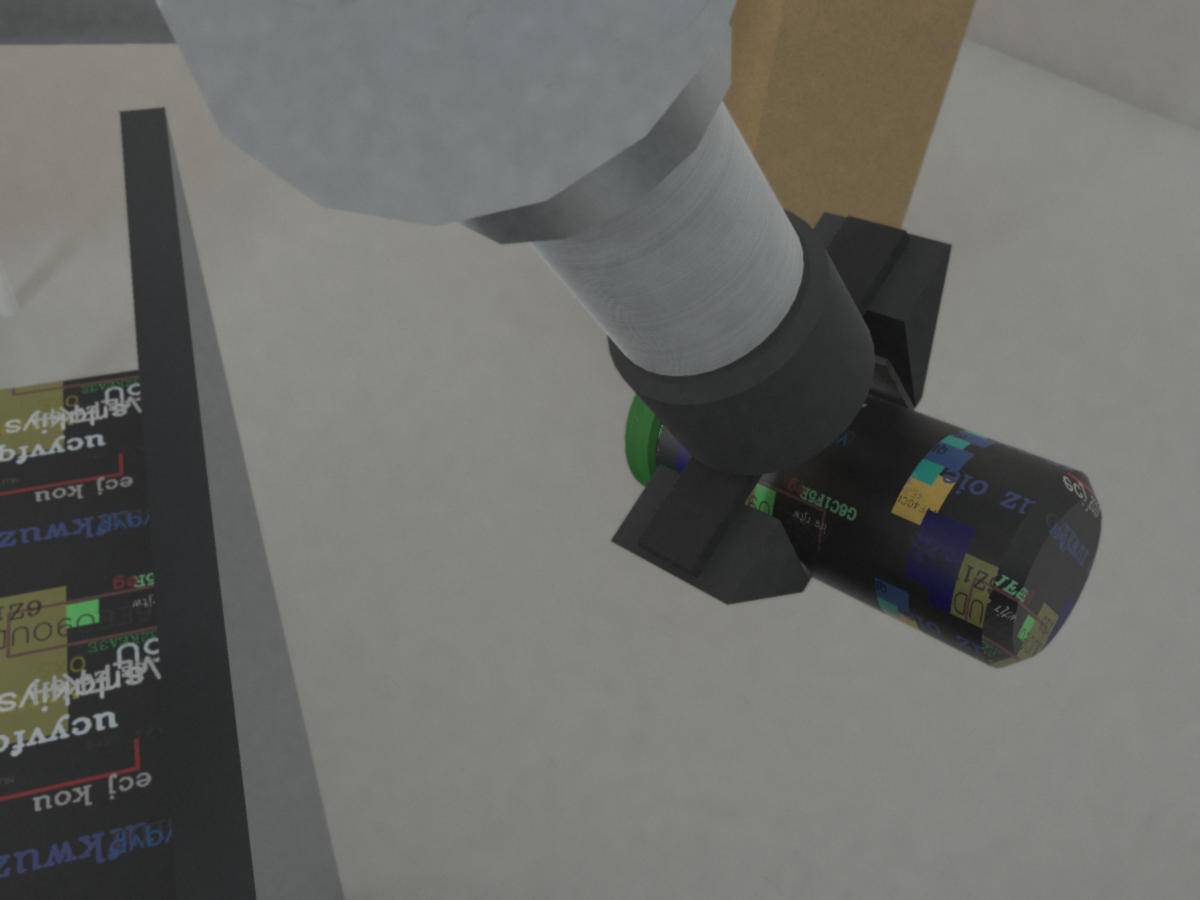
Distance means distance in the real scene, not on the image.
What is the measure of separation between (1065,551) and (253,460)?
4.709 feet

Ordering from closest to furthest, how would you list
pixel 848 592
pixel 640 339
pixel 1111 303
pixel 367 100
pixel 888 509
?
pixel 367 100
pixel 640 339
pixel 888 509
pixel 848 592
pixel 1111 303

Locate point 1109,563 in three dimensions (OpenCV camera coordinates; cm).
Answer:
(70.0, 15.6, 162.9)

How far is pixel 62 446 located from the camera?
0.606 meters

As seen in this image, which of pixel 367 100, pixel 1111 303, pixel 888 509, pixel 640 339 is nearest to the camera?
pixel 367 100

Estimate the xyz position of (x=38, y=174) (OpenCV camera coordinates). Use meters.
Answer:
(-0.957, -0.470, 2.021)

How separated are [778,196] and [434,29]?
1.508m

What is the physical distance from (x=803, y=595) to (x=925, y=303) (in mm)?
1245

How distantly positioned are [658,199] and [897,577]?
15.6cm

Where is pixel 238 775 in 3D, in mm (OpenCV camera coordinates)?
(-103, 93, 337)

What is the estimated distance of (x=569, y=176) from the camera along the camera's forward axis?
0.669 feet

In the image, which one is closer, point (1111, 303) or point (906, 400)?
point (906, 400)

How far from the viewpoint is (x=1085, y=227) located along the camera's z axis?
2144 millimetres

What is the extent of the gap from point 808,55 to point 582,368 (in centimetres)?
57.3

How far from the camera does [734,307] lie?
0.272 metres

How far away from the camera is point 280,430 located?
66.05 inches

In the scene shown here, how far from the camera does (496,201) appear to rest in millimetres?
201

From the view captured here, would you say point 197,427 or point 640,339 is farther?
point 197,427

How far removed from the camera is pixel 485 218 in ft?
0.768

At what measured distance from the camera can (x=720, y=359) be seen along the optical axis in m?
0.284

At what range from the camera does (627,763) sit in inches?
54.22

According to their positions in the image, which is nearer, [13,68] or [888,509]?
[888,509]

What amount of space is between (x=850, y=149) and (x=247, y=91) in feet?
5.022
